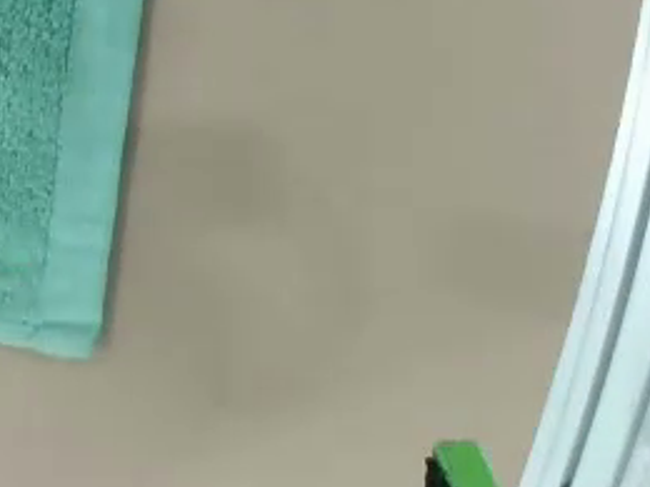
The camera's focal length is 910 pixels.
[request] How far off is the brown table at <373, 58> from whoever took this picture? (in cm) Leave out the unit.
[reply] 25.3
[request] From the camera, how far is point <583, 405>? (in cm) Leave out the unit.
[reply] 45.0
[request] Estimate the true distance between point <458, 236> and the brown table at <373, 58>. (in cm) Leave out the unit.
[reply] 5.9
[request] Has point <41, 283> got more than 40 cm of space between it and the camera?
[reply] no
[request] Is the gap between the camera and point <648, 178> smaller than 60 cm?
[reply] yes
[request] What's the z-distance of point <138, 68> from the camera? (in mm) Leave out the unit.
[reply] 251
